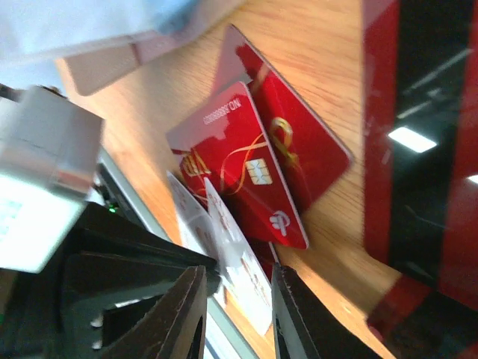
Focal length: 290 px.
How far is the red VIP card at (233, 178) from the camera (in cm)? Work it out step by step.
Physical size ≈ 5.7 cm
Endpoints: (203, 105), (258, 239)
Apparent size = √((258 − 203)² + (239 − 105)²) = 145 px
Depth = focal length × physical size ÷ apparent size = 290 × 5.7 ÷ 145 = 11.4 cm
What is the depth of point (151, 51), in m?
0.111
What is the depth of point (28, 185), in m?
0.073
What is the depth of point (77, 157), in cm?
8.0
